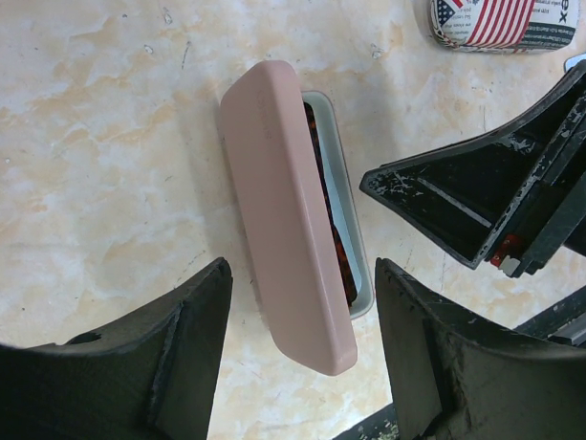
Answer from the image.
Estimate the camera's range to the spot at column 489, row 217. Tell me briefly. The spot at column 489, row 217 sits 7.2 in from the camera.
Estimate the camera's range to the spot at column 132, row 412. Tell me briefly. The spot at column 132, row 412 sits 2.6 in from the camera.
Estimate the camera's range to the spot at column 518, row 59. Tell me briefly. The spot at column 518, row 59 sits 13.6 in from the camera.
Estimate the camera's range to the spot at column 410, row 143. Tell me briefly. The spot at column 410, row 143 sits 11.8 in from the camera.
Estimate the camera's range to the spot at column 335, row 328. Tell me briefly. The spot at column 335, row 328 sits 7.0 in from the camera.
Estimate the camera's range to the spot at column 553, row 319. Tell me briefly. The spot at column 553, row 319 sits 14.4 in from the camera.
